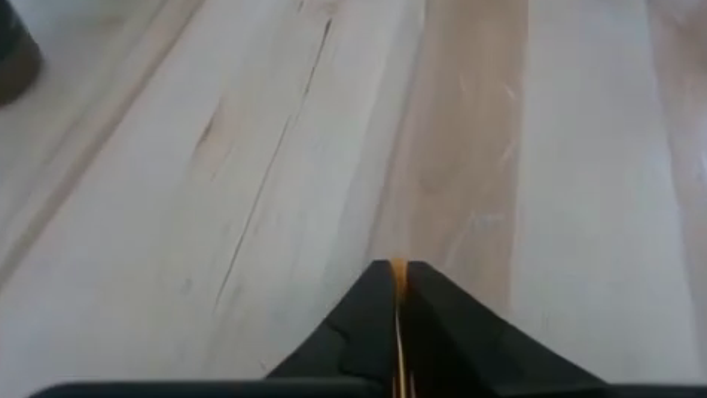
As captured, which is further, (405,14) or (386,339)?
(405,14)

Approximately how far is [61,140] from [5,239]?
27 mm

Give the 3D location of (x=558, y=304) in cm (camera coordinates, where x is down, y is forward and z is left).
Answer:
(2.3, 10.5, -4.5)

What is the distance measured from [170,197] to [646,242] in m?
0.114

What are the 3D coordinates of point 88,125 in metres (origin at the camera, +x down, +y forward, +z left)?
(-0.018, 0.123, 0.067)

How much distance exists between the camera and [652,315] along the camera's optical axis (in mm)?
104

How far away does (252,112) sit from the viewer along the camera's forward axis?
12.8cm

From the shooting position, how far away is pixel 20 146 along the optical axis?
11.9 centimetres

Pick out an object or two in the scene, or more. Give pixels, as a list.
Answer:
- thin orange-handled brush (399, 358)

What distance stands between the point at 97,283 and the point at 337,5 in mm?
106

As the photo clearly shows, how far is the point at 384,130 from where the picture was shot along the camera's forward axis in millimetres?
127

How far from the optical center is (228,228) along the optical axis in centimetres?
11.0

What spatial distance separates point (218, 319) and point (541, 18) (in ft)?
0.440

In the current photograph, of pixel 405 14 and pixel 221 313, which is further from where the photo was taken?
pixel 405 14

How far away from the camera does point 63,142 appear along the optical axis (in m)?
0.120

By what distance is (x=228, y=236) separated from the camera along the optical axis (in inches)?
4.29

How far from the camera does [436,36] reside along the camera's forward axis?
14.7 cm

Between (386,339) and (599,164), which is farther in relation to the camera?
(599,164)
